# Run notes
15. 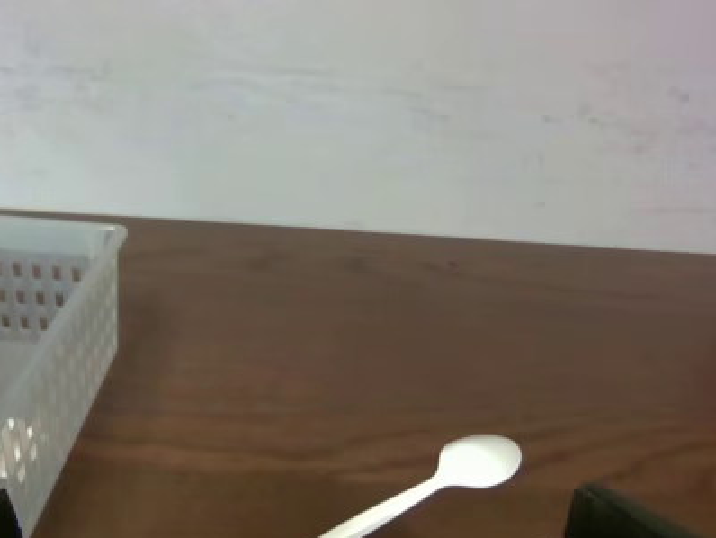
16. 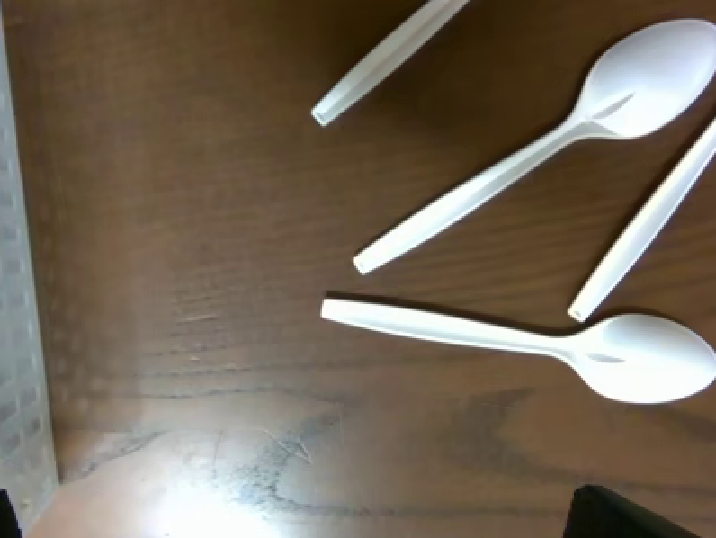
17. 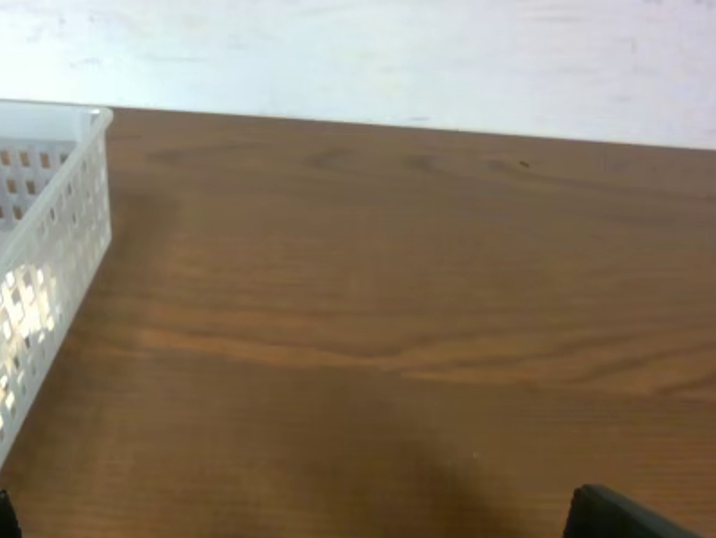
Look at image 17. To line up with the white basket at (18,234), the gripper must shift left.
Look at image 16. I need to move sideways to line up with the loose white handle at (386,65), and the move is 4cm right.
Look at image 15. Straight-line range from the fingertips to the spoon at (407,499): 24cm.
